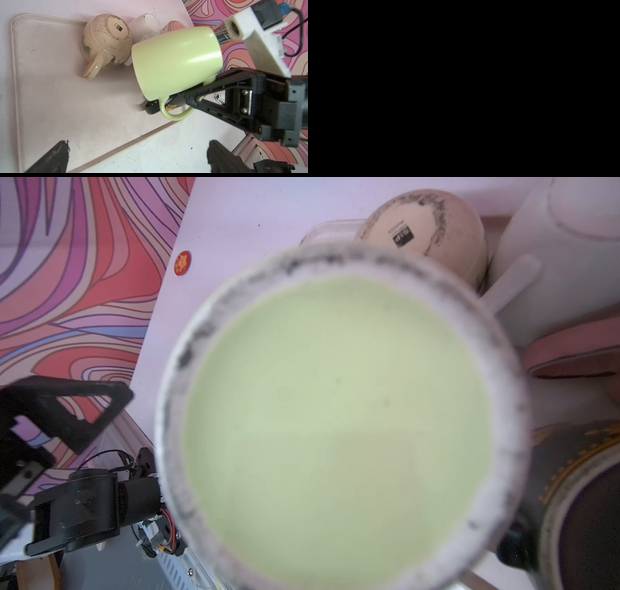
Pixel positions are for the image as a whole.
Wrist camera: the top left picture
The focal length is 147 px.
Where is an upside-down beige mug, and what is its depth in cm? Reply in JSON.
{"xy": [106, 39], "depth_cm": 26.0}
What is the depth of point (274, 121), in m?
0.15
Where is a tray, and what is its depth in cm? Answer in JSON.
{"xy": [40, 73], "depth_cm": 25.0}
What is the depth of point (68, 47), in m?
0.30
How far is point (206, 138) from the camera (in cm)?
44.6
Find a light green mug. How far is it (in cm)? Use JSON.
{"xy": [174, 59], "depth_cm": 17.8}
